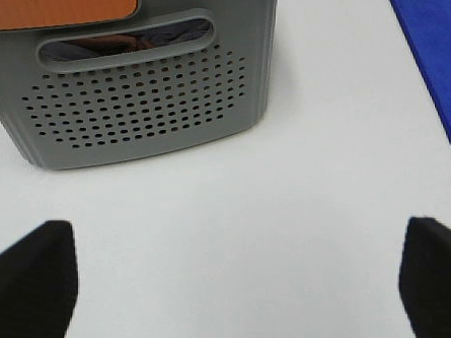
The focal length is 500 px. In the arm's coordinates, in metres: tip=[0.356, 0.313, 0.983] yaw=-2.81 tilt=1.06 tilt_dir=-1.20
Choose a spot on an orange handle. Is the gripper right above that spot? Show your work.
Orange handle: at (28, 3)
Where the gripper would land: below the picture
Gap right in the picture ≈ -0.127 m
Gap up in the picture ≈ 0.193 m
Picture right, in the arm's axes = (cos(yaw), sin(yaw)) = (cos(-2.81), sin(-2.81)) = (-0.946, -0.326)
Picture up, in the arm's axes = (-sin(yaw), cos(yaw)) = (0.326, -0.946)
Move = gap right * picture right + gap up * picture up = -0.127 * (-0.946, -0.326) + 0.193 * (0.326, -0.946) = (0.183, -0.141) m
New position = tip + move = (0.356, 0.313) + (0.183, -0.141) = (0.539, 0.172) m
Distance to move = sqrt(0.183^2 + (-0.141)^2) = 0.231 m
Lined up (within 0.02 m)? 0.231 >= 0.02, so no
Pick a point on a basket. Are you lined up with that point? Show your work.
Basket: at (150, 95)
Where the gripper would land: below the picture
Gap right in the picture ≈ -0.074 m
Gap up in the picture ≈ 0.215 m
Picture right, in the arm's axes = (cos(yaw), sin(yaw)) = (cos(-2.81), sin(-2.81)) = (-0.946, -0.326)
Picture up, in the arm's axes = (-sin(yaw), cos(yaw)) = (0.326, -0.946)
Move = gap right * picture right + gap up * picture up = -0.074 * (-0.946, -0.326) + 0.215 * (0.326, -0.946) = (0.140, -0.179) m
New position = tip + move = (0.356, 0.313) + (0.140, -0.179) = (0.496, 0.134) m
Distance to move = sqrt(0.140^2 + (-0.179)^2) = 0.227 m
Lined up (within 0.02 m)? 0.227 >= 0.02, so no
